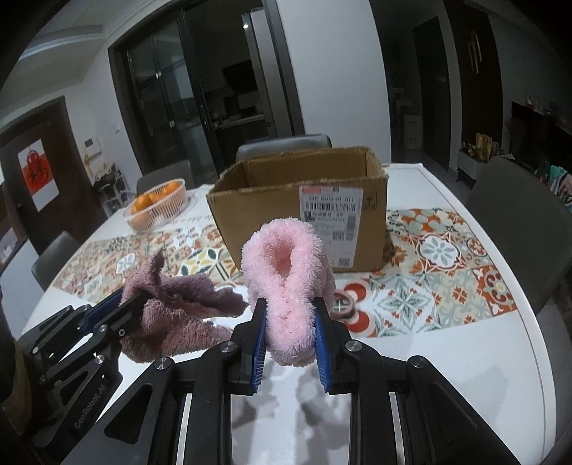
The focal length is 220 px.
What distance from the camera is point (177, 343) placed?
12.5cm

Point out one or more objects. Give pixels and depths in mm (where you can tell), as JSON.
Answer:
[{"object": "white table", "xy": [462, 361], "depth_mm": 173}, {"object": "light pink fluffy headband", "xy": [286, 264]}, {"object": "open cardboard box", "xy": [304, 204], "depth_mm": 257}, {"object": "small round band", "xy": [343, 304]}]

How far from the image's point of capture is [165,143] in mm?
1610

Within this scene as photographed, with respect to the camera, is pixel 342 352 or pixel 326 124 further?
pixel 326 124

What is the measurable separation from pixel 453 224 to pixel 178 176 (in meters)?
0.97

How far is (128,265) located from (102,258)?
21.2cm

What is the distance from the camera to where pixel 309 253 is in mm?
114

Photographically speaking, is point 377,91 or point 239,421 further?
point 377,91

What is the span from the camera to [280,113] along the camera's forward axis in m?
1.40

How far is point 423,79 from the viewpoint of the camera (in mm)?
2053

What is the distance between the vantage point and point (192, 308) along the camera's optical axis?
147 mm

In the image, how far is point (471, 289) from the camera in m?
0.24

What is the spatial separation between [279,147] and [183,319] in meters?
0.72

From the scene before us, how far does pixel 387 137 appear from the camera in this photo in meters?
1.26

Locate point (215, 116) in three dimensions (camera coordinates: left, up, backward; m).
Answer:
(1.295, 2.281, -3.248)

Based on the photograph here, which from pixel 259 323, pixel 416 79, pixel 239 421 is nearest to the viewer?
pixel 259 323

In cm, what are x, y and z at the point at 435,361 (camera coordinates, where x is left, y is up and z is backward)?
(-16.8, -13.2, -18.6)

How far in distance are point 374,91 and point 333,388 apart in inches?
60.56
